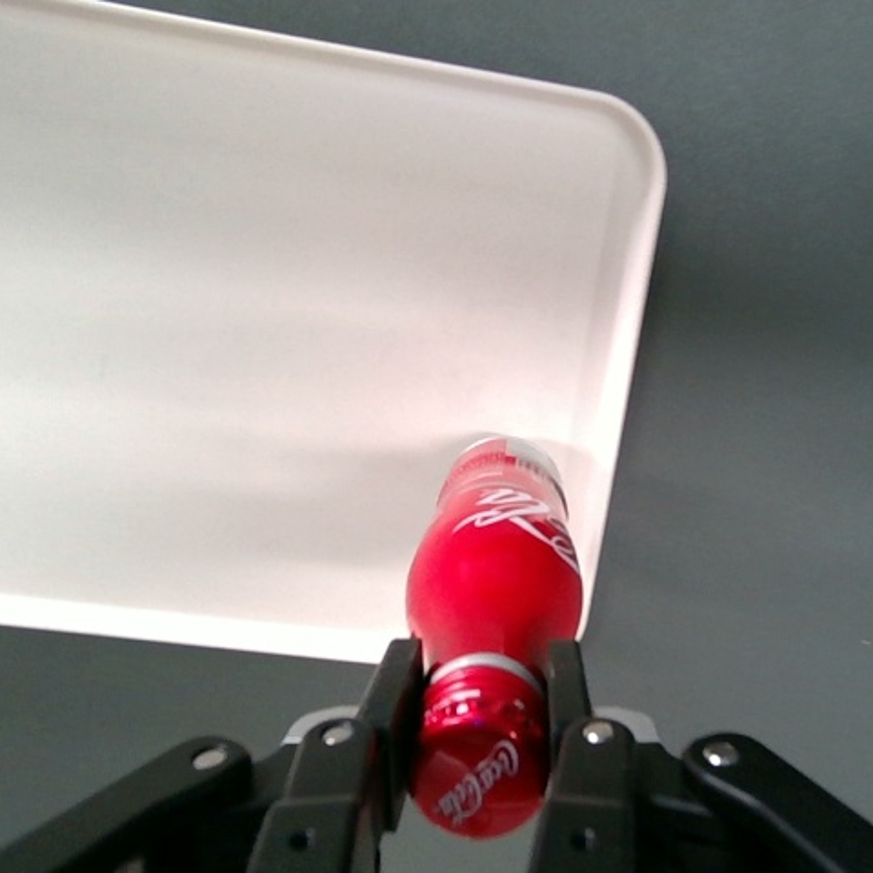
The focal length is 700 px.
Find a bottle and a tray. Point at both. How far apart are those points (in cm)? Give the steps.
Bottle: at (493, 590), depth ≈ 17.4 cm
Tray: at (250, 271), depth ≈ 29.3 cm
Gap across the image ≈ 15.1 cm
Depth gap = 29.3 - 17.4 = 11.9 cm
Total distance = √(gap across the image² + depth gap²) = √(15.1² + 11.9²) = 19.2 cm
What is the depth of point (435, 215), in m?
0.293
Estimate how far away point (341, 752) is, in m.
0.107
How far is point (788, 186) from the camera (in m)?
0.301
